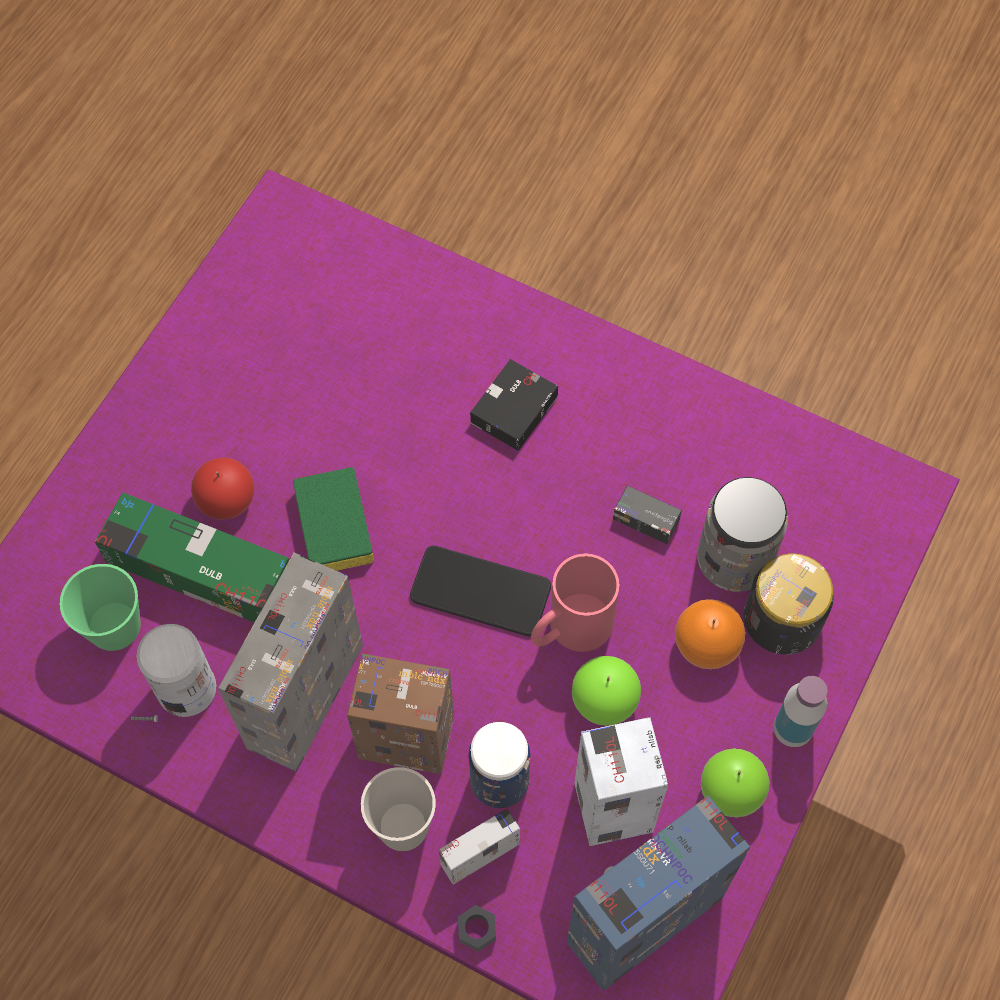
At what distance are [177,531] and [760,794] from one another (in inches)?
27.64

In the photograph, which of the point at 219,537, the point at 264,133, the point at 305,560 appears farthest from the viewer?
the point at 264,133

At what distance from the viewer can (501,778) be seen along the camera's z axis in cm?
173.1

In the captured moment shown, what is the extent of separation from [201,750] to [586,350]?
664mm

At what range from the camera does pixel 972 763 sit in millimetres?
2498

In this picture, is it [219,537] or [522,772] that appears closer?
[522,772]

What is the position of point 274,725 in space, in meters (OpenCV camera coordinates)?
(-0.226, 0.226, 1.706)

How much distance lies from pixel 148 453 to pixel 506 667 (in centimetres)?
50.2

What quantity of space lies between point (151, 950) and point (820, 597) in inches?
44.63

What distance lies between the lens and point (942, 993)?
2359 mm

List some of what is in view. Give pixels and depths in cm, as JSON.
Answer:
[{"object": "phone", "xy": [480, 590], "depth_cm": 193.1}, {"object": "can", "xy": [176, 670], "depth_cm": 177.2}]

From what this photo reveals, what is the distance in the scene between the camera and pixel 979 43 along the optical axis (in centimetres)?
306.4

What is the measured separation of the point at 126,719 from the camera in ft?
6.16

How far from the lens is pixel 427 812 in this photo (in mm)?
1793

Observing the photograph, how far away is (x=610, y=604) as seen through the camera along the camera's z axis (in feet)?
5.94

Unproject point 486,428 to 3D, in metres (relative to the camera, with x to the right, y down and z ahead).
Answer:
(-0.016, -0.085, 2.015)

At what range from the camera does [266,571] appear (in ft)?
6.18

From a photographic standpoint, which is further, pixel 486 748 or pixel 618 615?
pixel 618 615
